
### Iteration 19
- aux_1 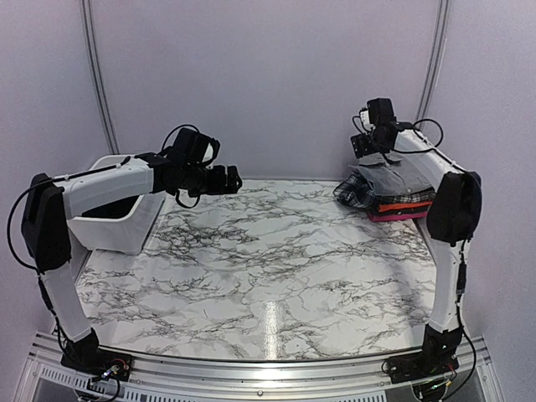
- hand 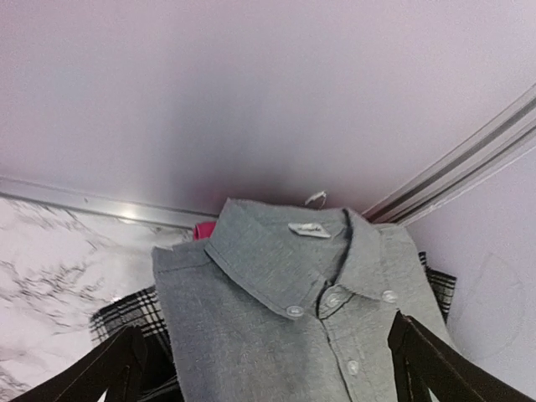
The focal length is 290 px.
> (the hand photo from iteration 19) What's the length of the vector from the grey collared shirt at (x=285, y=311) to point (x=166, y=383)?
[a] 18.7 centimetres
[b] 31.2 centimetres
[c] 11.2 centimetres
[c] 11.2 centimetres
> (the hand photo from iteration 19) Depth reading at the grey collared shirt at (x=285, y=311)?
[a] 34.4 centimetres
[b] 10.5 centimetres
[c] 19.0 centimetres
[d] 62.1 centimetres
[c] 19.0 centimetres

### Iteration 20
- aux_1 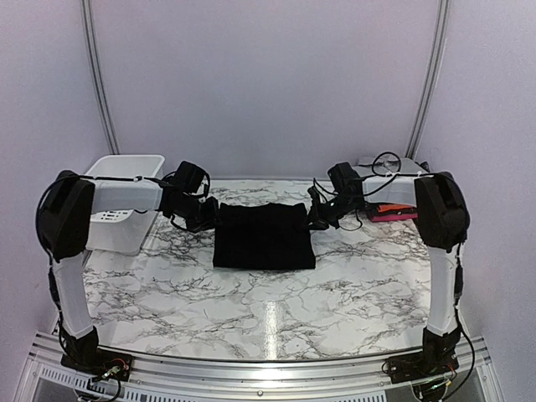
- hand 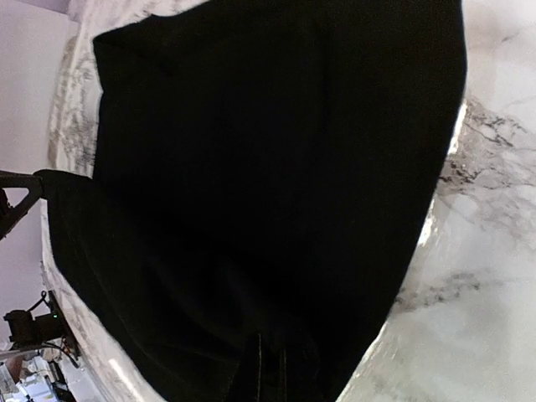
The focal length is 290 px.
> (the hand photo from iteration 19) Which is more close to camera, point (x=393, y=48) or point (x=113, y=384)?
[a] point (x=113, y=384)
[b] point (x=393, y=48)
[a] point (x=113, y=384)
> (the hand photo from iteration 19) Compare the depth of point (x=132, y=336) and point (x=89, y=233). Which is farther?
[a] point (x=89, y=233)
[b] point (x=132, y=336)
[a] point (x=89, y=233)
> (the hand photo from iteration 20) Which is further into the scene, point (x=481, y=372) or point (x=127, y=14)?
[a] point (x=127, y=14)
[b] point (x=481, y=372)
[a] point (x=127, y=14)
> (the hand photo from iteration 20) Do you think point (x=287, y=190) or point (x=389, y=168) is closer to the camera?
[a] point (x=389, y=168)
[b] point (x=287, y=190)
[a] point (x=389, y=168)
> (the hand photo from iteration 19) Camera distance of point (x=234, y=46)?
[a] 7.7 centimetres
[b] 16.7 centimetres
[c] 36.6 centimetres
[b] 16.7 centimetres
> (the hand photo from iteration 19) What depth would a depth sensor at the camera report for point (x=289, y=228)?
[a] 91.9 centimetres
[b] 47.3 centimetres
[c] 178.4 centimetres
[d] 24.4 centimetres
[d] 24.4 centimetres
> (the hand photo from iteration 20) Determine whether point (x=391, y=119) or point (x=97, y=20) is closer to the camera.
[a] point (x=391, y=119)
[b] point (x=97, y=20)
[a] point (x=391, y=119)
